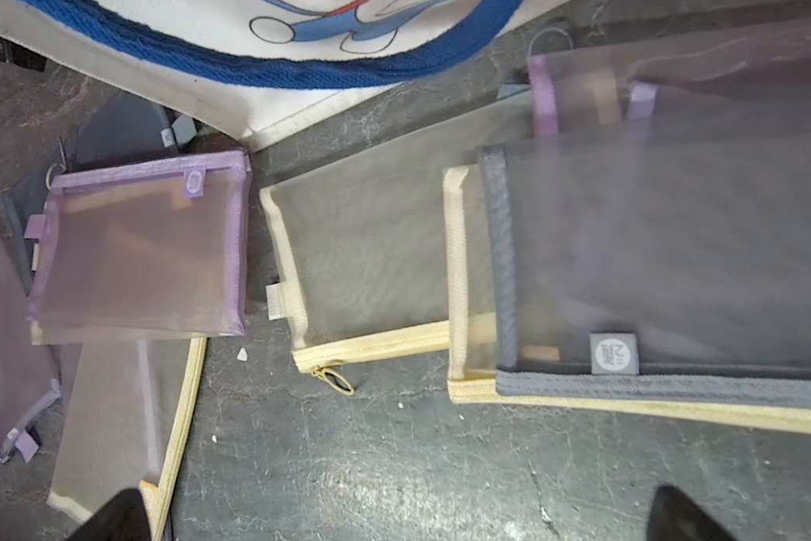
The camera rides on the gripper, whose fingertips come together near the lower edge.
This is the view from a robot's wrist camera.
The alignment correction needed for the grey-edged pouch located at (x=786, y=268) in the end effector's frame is 18.0 cm to the right and 3.6 cm down.
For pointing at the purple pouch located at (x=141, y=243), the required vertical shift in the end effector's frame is down.
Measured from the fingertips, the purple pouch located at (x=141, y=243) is 36.1 cm away.
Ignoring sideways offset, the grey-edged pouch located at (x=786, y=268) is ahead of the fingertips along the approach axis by 14.6 cm.
